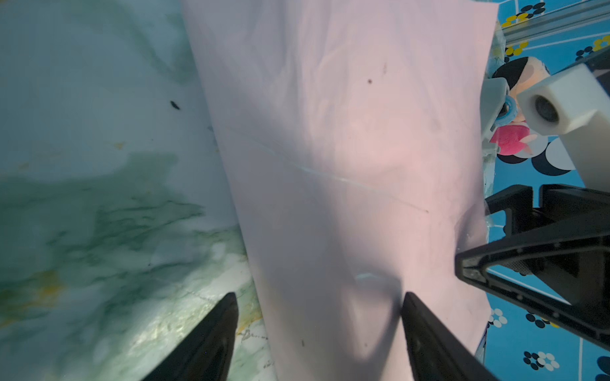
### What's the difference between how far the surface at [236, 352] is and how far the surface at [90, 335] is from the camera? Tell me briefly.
That's about 4.0 centimetres.

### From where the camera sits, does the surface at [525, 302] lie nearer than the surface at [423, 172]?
no

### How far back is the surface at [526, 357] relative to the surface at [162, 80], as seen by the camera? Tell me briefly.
45.5 centimetres.

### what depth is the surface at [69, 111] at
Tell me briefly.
Estimated at 8.0 centimetres.

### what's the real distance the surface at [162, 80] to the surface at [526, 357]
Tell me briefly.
About 87.9 centimetres.

